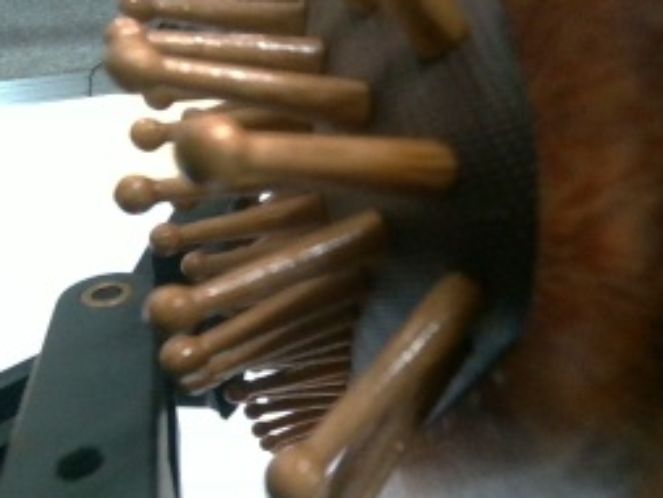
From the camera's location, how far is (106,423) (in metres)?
0.063

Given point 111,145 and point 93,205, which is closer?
point 93,205

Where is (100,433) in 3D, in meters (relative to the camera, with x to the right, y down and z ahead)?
(-0.025, 0.020, 0.062)

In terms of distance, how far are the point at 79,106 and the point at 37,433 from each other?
1.136 feet

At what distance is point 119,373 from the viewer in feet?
0.232

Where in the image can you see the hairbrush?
(588, 218)

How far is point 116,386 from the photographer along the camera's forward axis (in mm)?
69

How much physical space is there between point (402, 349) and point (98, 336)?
0.142 feet

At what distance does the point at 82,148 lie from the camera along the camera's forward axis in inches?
13.55

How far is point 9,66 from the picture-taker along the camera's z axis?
1234 mm

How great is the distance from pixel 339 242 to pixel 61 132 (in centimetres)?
32.0

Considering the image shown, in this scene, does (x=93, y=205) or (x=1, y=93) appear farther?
(x=1, y=93)

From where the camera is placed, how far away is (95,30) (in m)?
1.452

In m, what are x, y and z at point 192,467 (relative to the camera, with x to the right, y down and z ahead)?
(-0.064, 0.100, 0.258)

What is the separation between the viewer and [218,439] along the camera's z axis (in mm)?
273

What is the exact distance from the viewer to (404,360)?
61 mm

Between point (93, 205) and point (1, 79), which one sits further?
point (1, 79)

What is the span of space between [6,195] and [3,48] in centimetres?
118.5
